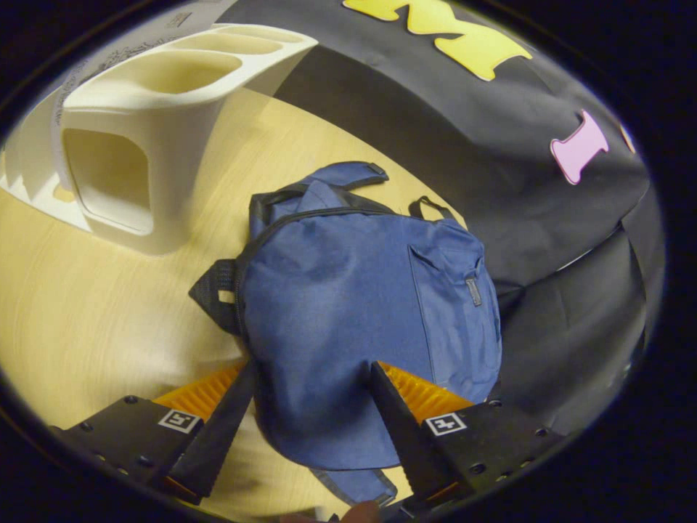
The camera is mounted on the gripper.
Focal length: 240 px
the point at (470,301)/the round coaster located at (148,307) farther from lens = not in the image
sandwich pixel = not in the image
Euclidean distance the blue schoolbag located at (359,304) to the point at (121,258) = 20cm
